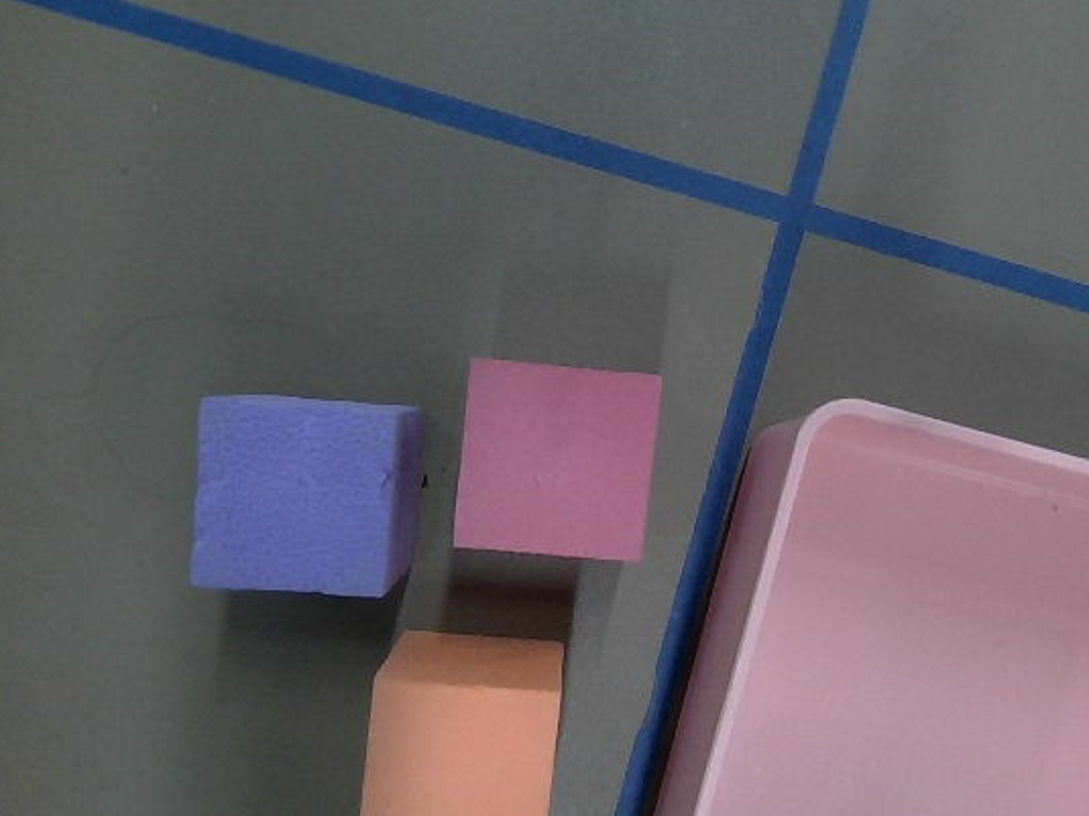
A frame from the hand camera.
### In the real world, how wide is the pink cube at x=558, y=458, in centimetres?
6.0 cm.

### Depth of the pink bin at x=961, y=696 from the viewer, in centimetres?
37.2 cm.

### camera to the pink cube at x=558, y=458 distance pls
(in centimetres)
29.4 cm.

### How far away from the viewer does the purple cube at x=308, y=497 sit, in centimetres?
28.9 cm.

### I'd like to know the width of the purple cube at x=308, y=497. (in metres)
0.070 m.

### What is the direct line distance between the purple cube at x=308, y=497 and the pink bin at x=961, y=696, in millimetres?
256 mm.

